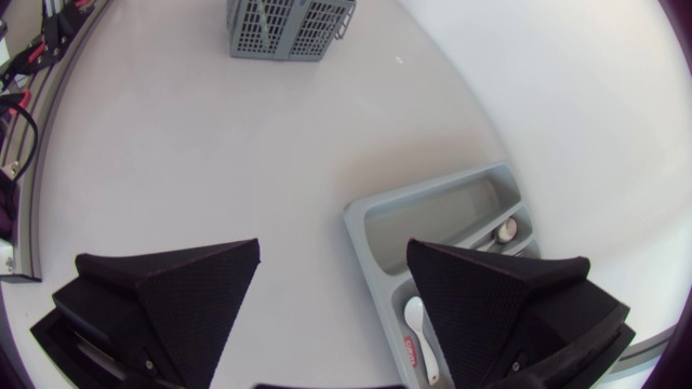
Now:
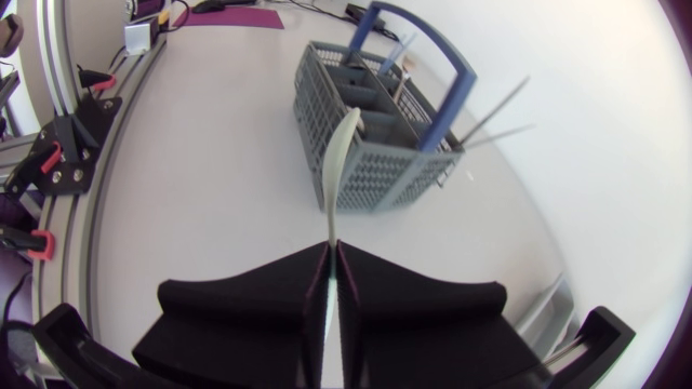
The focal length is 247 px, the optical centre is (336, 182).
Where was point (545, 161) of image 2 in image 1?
[492, 66]
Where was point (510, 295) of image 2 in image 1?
[436, 164]
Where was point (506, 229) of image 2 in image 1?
[437, 109]
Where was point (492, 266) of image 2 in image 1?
[412, 129]
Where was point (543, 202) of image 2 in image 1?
[491, 106]
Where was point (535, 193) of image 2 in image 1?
[482, 97]
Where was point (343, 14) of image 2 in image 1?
out of view
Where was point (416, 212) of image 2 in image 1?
[324, 67]
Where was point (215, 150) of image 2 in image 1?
[158, 27]
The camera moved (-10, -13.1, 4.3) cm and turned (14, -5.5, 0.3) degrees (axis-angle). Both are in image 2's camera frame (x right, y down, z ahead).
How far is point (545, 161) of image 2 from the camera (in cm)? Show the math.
Same point in image 1: (492, 66)
Lens distortion: too large to triangulate
Depth ≈ 49.4 cm
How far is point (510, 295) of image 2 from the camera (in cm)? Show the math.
Same point in image 1: (436, 164)
Lens distortion: too large to triangulate
Depth ≈ 30.2 cm
